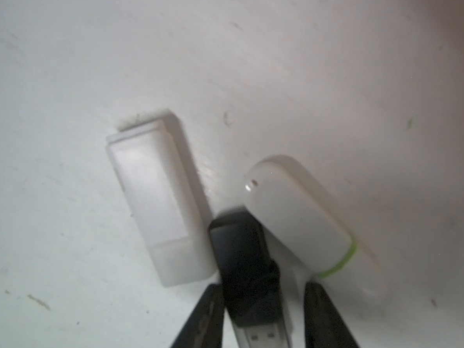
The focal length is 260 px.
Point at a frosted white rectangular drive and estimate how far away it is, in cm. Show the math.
Position in the image: (157, 196)
Edges: (133, 128), (194, 281)
Apparent size = sqrt((194 - 133)^2 + (281 - 128)^2) = 165 px
Actual size ≈ 5.3 cm
Distance = focal length * actual size / apparent size = 260 * 5.3 / 165 = 8.4 cm
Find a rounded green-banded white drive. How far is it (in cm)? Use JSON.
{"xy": [300, 213], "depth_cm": 8.3}
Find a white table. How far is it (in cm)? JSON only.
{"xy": [44, 38], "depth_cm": 7.5}
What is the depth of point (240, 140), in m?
0.08
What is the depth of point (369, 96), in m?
0.07
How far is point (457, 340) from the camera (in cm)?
9.5
